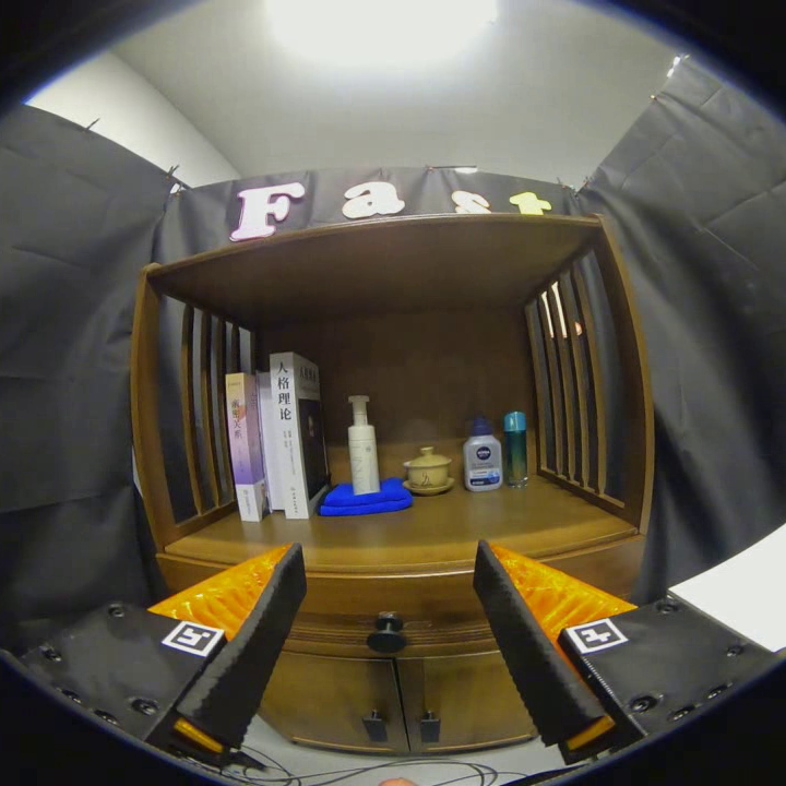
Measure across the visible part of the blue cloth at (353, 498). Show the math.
Real size ≈ 12.6 cm
Opposite edges: (322, 502), (409, 492)
Apparent size = √((409 - 322)² + (502 - 492)²) = 88 px
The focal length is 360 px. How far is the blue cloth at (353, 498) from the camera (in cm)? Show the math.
Depth = focal length × real size / apparent size = 360 × 12.6 / 88 = 51.5 cm
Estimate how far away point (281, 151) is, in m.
1.812
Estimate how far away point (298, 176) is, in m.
1.209
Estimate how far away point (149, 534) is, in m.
0.751
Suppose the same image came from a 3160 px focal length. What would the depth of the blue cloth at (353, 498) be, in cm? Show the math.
Depth = focal length × real size / apparent size = 3160 × 12.6 / 88 = 452.5 cm
